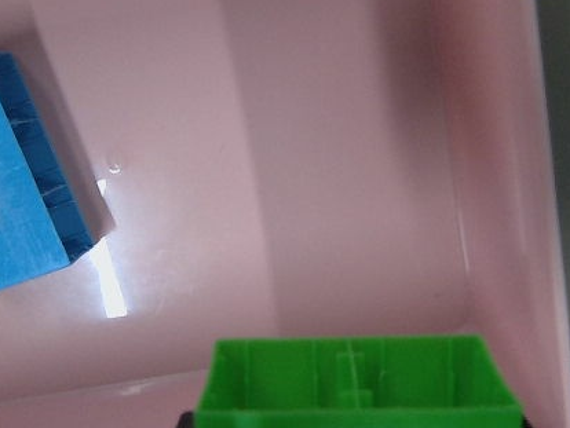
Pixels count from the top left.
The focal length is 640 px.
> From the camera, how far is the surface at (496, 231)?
It's roughly 0.251 m from the lens.
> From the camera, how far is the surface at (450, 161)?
It's roughly 0.253 m from the lens.
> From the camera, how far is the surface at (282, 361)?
It's roughly 0.149 m from the lens.
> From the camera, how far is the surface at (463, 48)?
It's roughly 0.235 m from the lens.
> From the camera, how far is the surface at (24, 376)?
It's roughly 0.281 m from the lens.
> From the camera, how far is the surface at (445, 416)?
It's roughly 0.123 m from the lens.
